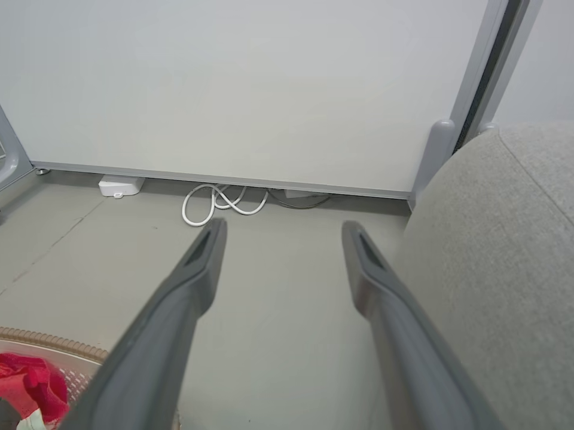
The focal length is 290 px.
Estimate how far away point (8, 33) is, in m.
0.526
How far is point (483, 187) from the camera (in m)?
0.226
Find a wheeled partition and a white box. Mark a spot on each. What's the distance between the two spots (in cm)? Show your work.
Wheeled partition: at (205, 89), depth ≈ 54.5 cm
White box: at (120, 186), depth ≈ 72.5 cm
Difference in the image plane ≈ 30.9 cm
Depth difference = 72.5 − 54.5 = 18.0 cm
Distance = √(difference in the image plane² + depth difference²) = √(30.9² + 18.0²) = 35.8 cm
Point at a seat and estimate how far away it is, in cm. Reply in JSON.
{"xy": [534, 269], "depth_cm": 15.6}
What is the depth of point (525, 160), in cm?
21.1
